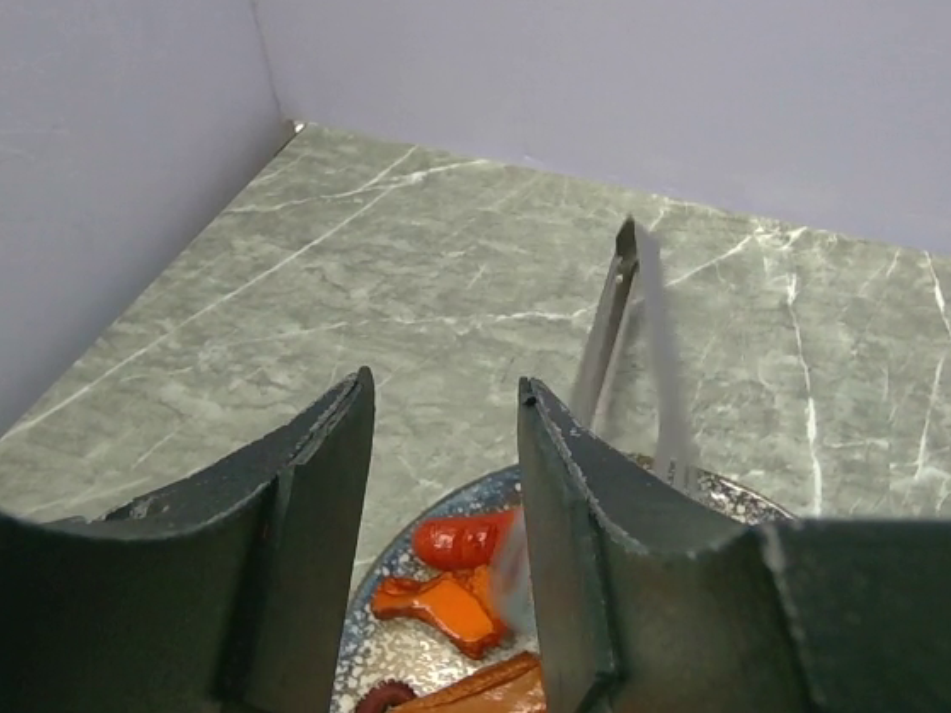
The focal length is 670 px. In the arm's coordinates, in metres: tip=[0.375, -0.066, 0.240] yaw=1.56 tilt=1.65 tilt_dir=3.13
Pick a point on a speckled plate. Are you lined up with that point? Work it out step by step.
Speckled plate: at (380, 650)
Spot straight below the gripper: (457, 672)
Offset right in the picture: about -0.036 m
Offset up in the picture: about 0.008 m
Picture right, in the arm's axes = (cos(yaw), sin(yaw)) = (cos(1.56), sin(1.56)) = (0.011, 1.000)
Picture up, in the arm's axes = (-sin(yaw), cos(yaw)) = (-1.000, 0.011)
Move = offset right * picture right + offset up * picture up = -0.036 * (0.011, 1.000) + 0.008 * (-1.000, 0.011) = (-0.008, -0.036) m
Goal = tip + move = (0.375, -0.066) + (-0.008, -0.036) = (0.367, -0.102) m
Length of the move = sqrt((-0.008)^2 + (-0.036)^2) = 0.037 m
Lined up (within 0.02 m)? 0.037 >= 0.02, so no
